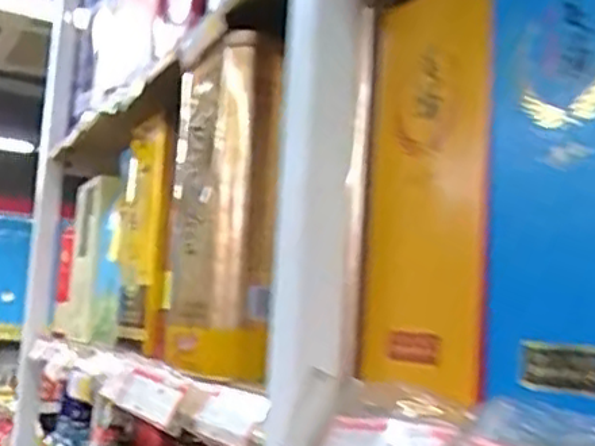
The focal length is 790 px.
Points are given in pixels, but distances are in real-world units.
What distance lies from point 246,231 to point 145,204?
1.038ft

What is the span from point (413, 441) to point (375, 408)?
0.132 ft

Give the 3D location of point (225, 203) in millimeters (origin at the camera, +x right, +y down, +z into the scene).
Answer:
(-55, -15, 601)

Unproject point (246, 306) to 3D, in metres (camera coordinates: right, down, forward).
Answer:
(-0.037, 0.061, 0.588)

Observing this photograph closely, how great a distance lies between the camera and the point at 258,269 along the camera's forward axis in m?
0.588

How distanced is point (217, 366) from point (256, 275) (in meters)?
0.073

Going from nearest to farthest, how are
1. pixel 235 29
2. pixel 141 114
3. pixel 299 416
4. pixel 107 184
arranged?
1. pixel 299 416
2. pixel 235 29
3. pixel 141 114
4. pixel 107 184

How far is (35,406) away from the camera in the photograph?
1.193m

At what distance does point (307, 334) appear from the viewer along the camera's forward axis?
42.7cm

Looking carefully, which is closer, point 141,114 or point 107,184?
point 141,114

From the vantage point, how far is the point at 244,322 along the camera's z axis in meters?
0.585

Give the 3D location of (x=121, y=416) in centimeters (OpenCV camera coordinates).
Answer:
(-24.7, 27.2, 112.2)

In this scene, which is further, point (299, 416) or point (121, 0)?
point (121, 0)

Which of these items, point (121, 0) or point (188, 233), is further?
point (121, 0)

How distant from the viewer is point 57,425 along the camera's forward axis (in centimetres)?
115.1

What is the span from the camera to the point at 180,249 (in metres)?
0.655

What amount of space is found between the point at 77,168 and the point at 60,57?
0.719 ft

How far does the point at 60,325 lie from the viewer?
1.173m

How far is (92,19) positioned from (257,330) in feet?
2.675

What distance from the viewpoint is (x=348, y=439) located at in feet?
1.287

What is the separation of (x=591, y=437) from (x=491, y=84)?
167 millimetres

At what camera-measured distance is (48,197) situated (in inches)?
49.56

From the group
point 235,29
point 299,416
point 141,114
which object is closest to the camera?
point 299,416
